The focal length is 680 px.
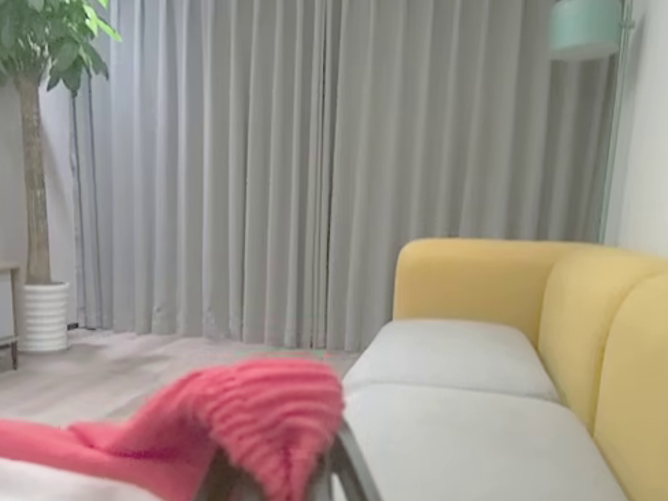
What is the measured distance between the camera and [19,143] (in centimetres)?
366.7

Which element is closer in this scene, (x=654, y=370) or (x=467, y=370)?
(x=654, y=370)

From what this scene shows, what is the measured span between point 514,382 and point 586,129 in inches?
92.03

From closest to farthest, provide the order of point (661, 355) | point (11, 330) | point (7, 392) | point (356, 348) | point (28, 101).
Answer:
point (661, 355) → point (7, 392) → point (11, 330) → point (28, 101) → point (356, 348)

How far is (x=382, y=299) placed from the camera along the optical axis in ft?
12.772

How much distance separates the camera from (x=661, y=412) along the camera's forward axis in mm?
1085

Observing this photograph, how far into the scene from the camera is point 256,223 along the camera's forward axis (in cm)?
402.8

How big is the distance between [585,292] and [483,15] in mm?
2272

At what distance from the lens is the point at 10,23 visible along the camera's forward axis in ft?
10.569

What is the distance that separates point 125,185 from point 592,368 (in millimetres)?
3230

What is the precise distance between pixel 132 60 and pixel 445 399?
11.004 feet

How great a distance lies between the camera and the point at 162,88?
411.6 centimetres

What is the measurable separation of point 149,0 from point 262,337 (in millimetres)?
2044

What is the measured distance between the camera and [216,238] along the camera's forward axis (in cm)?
408.2

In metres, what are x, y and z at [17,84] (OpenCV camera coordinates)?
(-1.604, -0.837, 3.481)

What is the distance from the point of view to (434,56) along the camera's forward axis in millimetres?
3826

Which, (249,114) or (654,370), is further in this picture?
(249,114)

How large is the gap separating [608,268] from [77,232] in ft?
10.901

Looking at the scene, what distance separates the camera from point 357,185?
390.6 cm

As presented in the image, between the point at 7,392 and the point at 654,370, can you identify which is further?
the point at 7,392

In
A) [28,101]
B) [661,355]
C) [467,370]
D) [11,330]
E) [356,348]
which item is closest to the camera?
[661,355]

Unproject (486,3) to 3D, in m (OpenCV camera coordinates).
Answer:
(0.768, -1.237, 3.783)

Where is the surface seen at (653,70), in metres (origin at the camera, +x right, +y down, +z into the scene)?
(1.251, -0.690, 2.906)
